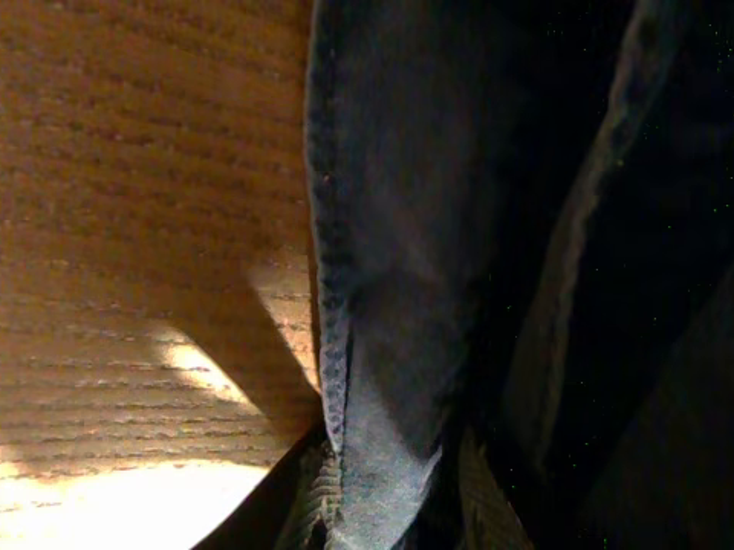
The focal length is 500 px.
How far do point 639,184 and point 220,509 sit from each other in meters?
0.10

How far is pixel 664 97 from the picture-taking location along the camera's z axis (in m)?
0.08

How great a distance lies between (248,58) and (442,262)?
42 mm

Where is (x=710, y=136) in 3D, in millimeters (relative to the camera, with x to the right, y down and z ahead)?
(60, -24, 83)

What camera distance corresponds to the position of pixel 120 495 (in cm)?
8.2

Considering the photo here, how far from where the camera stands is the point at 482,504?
7.0 centimetres

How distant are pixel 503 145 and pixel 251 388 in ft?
0.19

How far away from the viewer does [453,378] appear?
0.301 ft

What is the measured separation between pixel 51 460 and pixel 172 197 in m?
0.04

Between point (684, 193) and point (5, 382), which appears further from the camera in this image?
point (684, 193)

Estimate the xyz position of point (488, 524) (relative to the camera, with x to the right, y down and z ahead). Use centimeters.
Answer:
(1.7, 3.4, 6.7)

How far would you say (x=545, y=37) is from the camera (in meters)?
0.07

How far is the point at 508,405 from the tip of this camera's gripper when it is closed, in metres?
0.02

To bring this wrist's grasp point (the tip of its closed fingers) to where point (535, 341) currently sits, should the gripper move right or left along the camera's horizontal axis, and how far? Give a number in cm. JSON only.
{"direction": "right", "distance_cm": 2.8}

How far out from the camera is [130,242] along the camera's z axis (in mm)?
66

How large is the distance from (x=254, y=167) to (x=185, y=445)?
0.05m

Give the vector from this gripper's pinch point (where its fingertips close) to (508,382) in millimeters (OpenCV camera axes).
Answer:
(23, -13, 1)

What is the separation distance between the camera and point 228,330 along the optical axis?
7.7 centimetres

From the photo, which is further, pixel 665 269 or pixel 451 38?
pixel 665 269

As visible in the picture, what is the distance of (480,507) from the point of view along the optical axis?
0.233 feet

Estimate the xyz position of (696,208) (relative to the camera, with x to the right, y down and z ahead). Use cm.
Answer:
(6.2, -1.3, 9.0)

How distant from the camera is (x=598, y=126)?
0.08 meters

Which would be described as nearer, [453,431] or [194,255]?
[194,255]

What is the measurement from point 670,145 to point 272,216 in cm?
6.9
